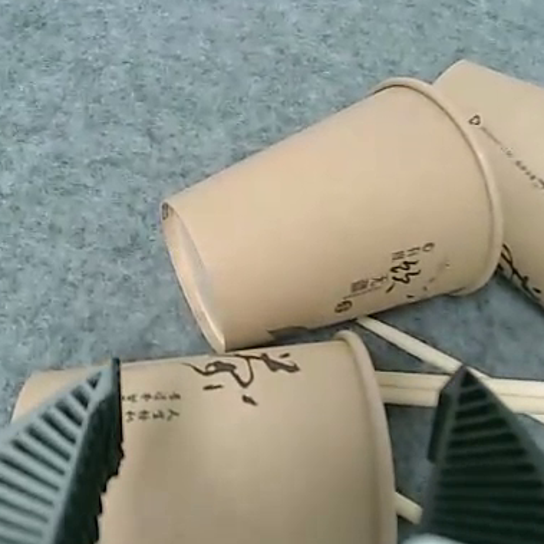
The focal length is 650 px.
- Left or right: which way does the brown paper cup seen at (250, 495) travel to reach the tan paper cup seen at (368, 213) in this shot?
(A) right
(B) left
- A
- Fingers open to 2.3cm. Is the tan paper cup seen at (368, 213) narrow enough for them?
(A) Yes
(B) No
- B
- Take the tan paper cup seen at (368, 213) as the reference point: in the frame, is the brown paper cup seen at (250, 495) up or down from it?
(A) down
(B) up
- A
